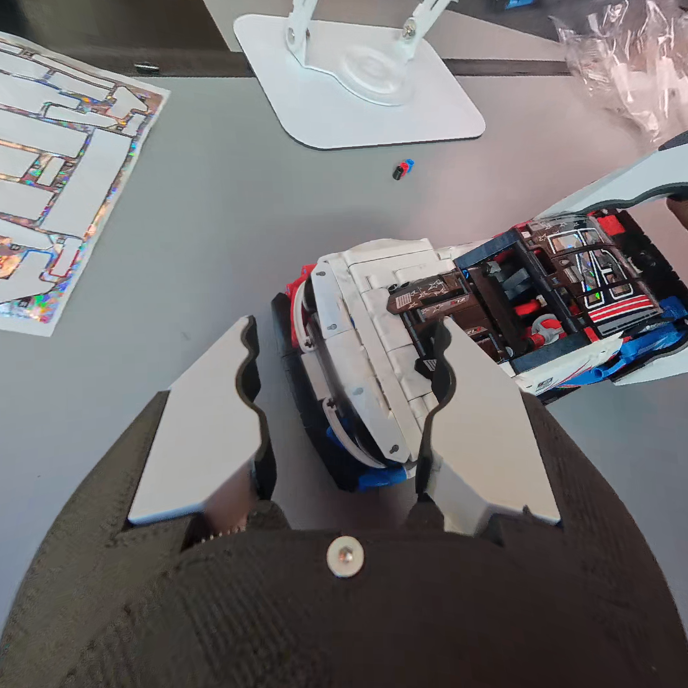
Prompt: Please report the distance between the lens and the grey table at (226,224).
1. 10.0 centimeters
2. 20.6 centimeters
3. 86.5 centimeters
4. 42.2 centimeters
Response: 2

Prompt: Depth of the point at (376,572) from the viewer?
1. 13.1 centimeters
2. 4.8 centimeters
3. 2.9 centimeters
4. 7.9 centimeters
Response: 2

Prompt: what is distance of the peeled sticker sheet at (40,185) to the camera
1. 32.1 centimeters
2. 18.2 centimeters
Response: 2

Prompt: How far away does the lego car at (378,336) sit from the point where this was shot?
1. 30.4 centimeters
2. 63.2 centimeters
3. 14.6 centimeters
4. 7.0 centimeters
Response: 3

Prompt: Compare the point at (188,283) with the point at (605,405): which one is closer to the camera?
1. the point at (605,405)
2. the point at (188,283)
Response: 2

